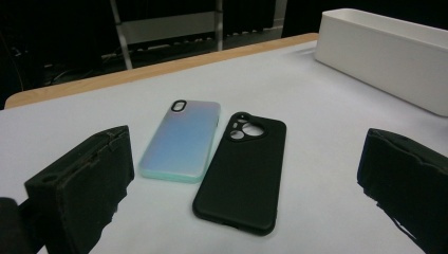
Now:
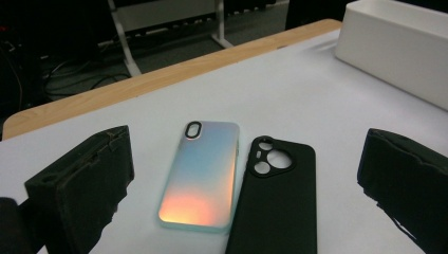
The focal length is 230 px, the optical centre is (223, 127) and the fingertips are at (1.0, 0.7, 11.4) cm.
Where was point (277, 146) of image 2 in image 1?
[252, 120]
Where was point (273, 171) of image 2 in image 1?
[246, 138]
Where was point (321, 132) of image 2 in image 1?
[295, 114]
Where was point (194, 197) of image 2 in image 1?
[174, 154]
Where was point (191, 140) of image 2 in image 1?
[176, 113]
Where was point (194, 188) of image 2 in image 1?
[175, 147]
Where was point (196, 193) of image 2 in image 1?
[176, 151]
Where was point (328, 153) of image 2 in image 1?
[298, 129]
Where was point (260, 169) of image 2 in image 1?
[234, 135]
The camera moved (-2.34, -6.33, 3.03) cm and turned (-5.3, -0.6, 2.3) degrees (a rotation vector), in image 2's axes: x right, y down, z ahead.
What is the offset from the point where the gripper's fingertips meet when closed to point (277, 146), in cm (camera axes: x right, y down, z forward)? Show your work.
In image 1: (252, 120)
Lens distortion: small
With the camera's turn undone = (252, 120) rotated by (5.3, 0.6, -2.3) degrees = (254, 97)
Shift in y = 97 - 146 = -49 px
Pixels from centre = 97 - 127 = -30 px
Depth = (focal length · move down - pixels from centre · move ahead) / shift = (230 · (-6.33) - (-30) · 3.03) / (-49) = (-1455.9 - (-90.9)) / (-49) = -1365 / (-49) = 27.9 cm
Right of the camera = (x - centre x) · depth / focal length = (277 - 223) · 27.9 / 230 = 6.6 cm
Down from the camera = (y - centre y) · depth / focal length = (146 - 127) · 27.9 / 230 = 2.3 cm
Offset = (right, down, depth) - fingertips = (6.6, 2.3, 27.9) - (1.0, 0.7, 11.4) = (5.6, 1.6, 16.5) cm
If I closed now, would that point be between the fingertips? no
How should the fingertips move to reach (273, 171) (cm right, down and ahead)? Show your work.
In image 1: (246, 138)
Lens distortion: small
With the camera's turn undone = (246, 138) rotated by (5.3, 0.6, -2.3) degrees = (248, 116)
Shift in y = 116 - 171 = -55 px
Pixels from centre = 116 - 127 = -11 px
Depth = (focal length · move down - pixels from centre · move ahead) / shift = (230 · (-6.33) - (-11) · 3.03) / (-55) = (-1455.9 - (-33.33)) / (-55) = -1422.57 / (-55) = 25.9 cm
Right of the camera = (x - centre x) · depth / focal length = (273 - 223) · 25.9 / 230 = 5.6 cm
Down from the camera = (y - centre y) · depth / focal length = (171 - 127) · 25.9 / 230 = 5.0 cm
Offset = (right, down, depth) - fingertips = (5.6, 5.0, 25.9) - (1.0, 0.7, 11.4) = (4.6, 4.3, 14.5) cm
If I closed now, would that point be between the fingertips? no
